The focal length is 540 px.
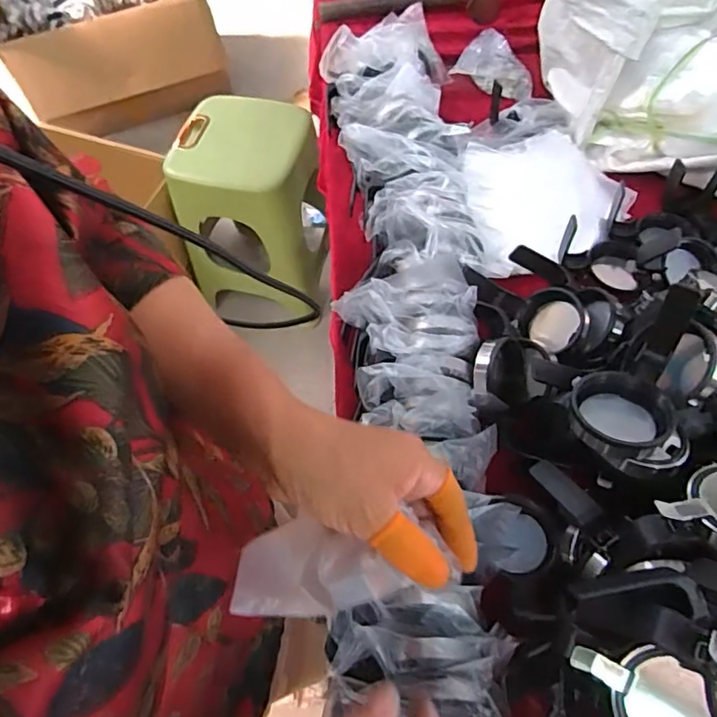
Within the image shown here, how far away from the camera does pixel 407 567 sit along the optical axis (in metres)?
0.28

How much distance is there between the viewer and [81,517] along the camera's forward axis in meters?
0.19

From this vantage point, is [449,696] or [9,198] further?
[449,696]

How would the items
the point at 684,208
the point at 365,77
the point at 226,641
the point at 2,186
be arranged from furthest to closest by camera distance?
the point at 365,77 > the point at 684,208 > the point at 226,641 > the point at 2,186

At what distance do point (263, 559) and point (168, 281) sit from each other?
0.16 metres

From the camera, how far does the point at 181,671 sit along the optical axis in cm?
28.8

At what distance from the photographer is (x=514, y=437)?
1.648 feet

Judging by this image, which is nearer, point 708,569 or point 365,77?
point 708,569

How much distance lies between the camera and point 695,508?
0.35 meters

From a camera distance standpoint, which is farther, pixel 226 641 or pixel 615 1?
pixel 615 1

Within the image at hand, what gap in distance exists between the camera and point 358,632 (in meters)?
0.40

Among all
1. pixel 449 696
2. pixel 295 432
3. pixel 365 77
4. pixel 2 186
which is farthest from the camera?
pixel 365 77

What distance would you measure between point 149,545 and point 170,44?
1.87 metres

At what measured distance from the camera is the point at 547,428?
492 millimetres

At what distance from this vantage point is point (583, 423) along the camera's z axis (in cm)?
40.2

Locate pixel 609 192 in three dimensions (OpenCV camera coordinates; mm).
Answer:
(303, -200, 652)

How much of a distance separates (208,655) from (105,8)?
1.95m

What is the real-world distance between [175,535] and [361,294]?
12.97 inches

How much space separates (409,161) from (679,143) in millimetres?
318

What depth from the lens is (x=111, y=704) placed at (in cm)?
19.6

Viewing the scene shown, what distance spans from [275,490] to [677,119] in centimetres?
63.2

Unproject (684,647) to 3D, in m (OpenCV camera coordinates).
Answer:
(0.179, 0.159, 0.298)

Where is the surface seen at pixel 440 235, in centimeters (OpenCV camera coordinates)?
(8.4, -12.5, 55.2)
